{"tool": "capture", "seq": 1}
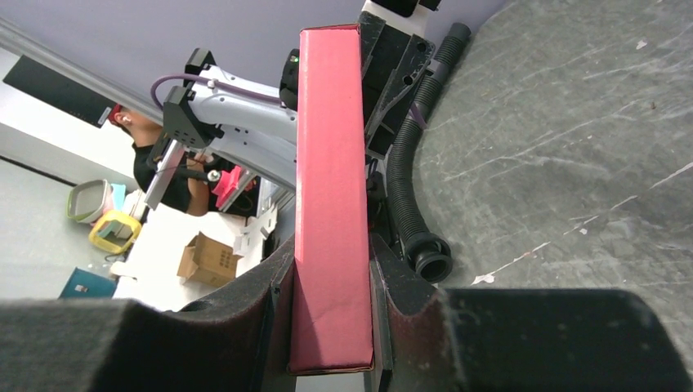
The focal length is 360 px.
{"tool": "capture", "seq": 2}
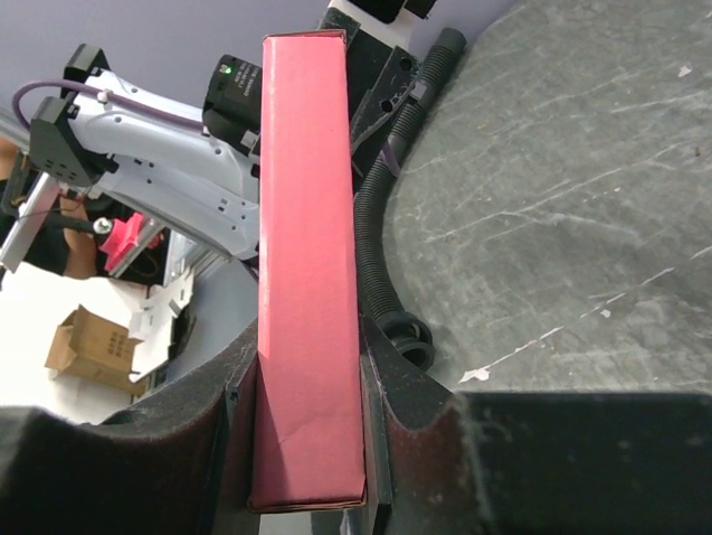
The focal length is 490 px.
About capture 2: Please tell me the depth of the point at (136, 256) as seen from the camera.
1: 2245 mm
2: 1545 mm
2: 1545 mm
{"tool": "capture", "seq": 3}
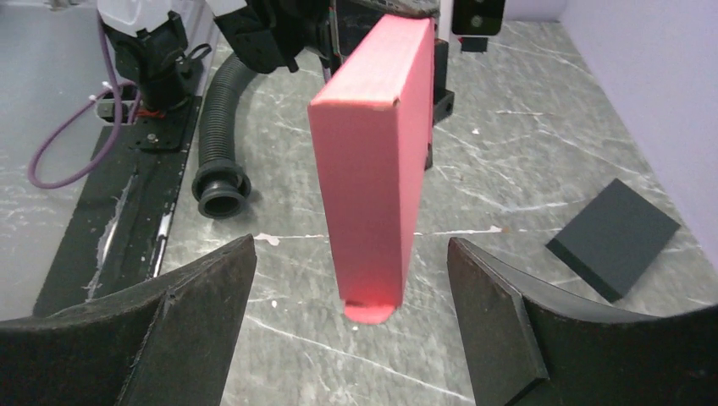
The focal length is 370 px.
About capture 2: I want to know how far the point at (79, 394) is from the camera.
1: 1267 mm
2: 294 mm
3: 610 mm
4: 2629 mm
4: 2629 mm
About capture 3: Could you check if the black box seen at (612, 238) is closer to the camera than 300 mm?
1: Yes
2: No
2: No
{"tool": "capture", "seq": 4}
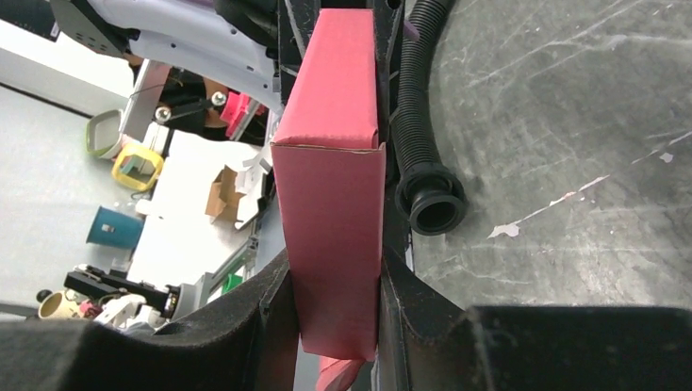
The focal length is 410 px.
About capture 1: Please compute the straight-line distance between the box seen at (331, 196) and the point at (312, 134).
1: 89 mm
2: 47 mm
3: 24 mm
3: 24 mm
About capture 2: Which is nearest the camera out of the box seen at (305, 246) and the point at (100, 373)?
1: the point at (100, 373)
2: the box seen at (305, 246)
2: the box seen at (305, 246)
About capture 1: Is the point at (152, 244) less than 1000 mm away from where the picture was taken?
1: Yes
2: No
2: No
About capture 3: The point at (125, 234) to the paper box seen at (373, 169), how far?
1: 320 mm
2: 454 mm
2: 454 mm
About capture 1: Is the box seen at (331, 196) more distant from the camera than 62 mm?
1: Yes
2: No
1: Yes
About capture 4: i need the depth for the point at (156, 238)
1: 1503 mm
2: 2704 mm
2: 2704 mm
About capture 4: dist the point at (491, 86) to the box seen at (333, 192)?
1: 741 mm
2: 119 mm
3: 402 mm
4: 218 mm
3: 402 mm
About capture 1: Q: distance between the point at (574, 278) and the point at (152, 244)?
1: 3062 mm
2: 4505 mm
1: 3062 mm
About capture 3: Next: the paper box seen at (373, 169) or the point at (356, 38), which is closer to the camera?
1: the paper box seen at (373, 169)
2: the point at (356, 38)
1: the paper box seen at (373, 169)
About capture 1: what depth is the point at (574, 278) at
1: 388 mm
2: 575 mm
1: 388 mm
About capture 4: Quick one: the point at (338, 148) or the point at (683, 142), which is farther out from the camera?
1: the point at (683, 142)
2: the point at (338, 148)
1: the point at (683, 142)
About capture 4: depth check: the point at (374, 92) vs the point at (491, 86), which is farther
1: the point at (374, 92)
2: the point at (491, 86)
2: the point at (491, 86)
